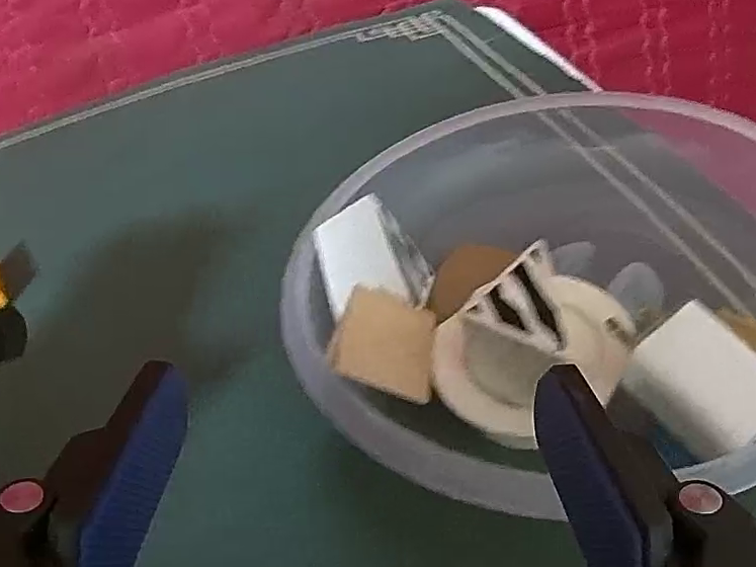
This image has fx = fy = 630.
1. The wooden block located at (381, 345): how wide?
3.2 cm
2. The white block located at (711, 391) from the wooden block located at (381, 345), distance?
9.8 cm
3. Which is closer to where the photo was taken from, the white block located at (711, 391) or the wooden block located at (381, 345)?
the white block
